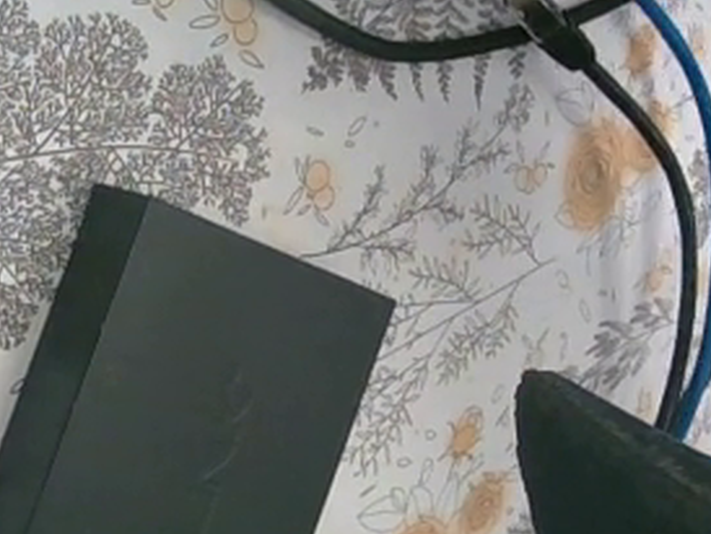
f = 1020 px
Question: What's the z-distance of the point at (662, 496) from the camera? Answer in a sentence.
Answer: The camera is separated from the point at (662, 496) by 0.100 m.

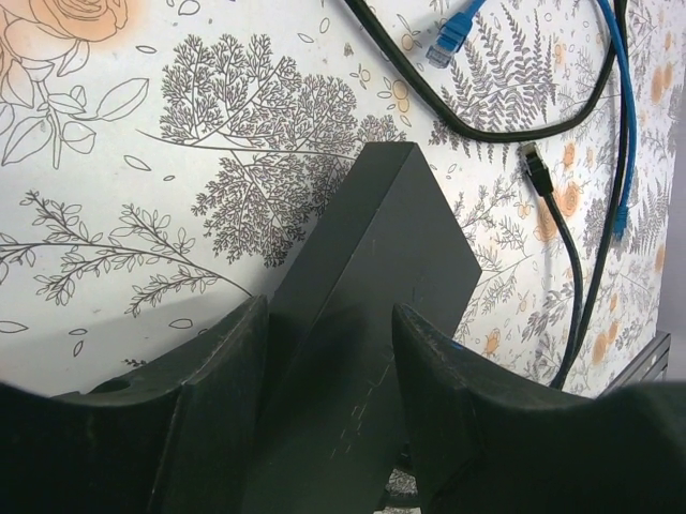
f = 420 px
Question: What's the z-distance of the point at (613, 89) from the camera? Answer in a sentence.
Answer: The camera is separated from the point at (613, 89) by 0.391 m.

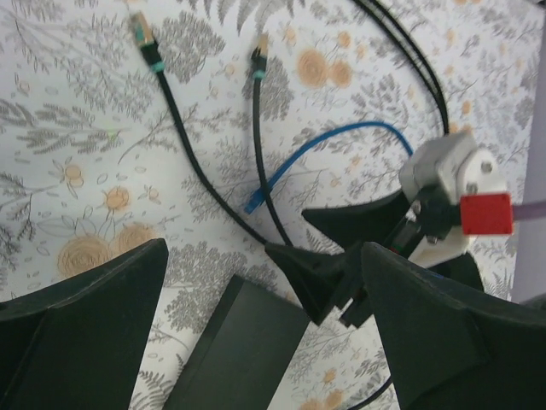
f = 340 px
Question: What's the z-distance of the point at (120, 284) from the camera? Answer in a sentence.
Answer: The camera is separated from the point at (120, 284) by 0.105 m.

